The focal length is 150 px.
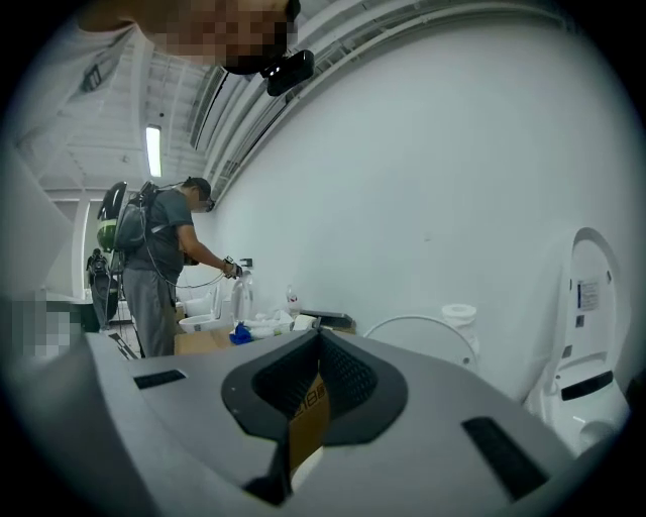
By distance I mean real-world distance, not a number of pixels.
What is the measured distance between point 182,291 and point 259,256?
107.97 inches

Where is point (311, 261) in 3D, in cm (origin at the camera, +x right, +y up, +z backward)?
(-8.1, -2.1, -102.4)

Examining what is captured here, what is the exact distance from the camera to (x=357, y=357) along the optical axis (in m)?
0.07

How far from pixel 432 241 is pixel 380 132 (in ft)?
2.12

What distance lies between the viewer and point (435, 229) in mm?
539

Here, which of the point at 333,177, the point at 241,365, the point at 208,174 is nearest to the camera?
the point at 241,365

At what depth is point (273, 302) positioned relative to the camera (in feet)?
4.54

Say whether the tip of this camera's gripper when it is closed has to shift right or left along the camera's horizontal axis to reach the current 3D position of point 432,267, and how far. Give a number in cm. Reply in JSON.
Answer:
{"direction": "right", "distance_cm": 45.5}

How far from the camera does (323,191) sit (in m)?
0.95

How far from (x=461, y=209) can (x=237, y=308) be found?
1.66 meters

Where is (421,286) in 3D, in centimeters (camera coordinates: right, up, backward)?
(41.6, -12.1, -57.9)

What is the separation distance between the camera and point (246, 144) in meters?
1.64

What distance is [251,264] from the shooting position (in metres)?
1.70

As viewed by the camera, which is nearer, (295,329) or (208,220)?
(295,329)

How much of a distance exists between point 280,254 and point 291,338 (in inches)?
49.05

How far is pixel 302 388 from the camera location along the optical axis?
3.31 inches

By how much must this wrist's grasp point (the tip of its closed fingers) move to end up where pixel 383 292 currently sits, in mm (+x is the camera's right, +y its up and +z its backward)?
(293, -112, -589)

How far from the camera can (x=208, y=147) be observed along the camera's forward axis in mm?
1538

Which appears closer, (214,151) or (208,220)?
(214,151)

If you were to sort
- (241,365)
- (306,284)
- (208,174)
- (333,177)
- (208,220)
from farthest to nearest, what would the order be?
(208,220), (208,174), (306,284), (333,177), (241,365)

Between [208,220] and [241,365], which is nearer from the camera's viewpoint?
[241,365]

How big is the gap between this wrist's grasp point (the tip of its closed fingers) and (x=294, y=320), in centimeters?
74.0

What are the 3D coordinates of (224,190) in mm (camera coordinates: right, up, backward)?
(-1916, 1312, -2522)

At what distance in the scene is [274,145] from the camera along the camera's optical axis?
1420 millimetres

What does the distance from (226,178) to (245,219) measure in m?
1.21

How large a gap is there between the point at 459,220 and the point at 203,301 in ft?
11.80

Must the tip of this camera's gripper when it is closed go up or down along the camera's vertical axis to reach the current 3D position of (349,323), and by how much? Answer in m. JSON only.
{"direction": "down", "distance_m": 0.269}
